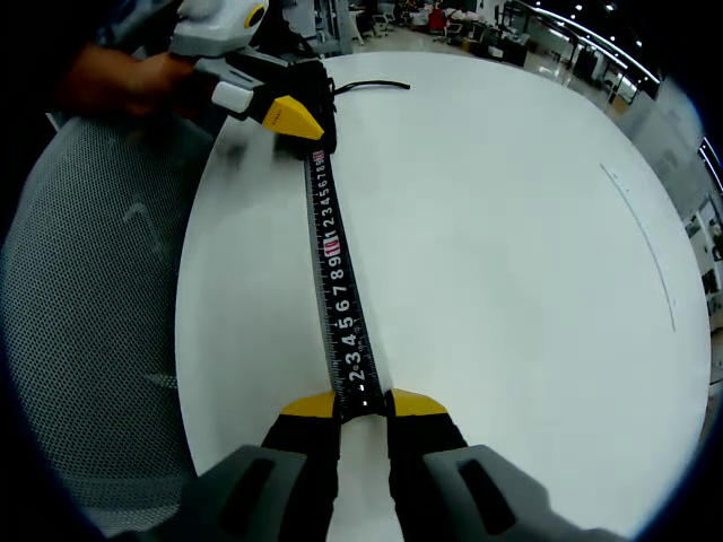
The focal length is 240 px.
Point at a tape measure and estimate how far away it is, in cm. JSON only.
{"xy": [350, 358], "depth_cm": 12.0}
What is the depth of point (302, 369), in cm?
13.7
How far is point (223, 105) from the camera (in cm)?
12.5
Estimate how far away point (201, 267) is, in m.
0.168
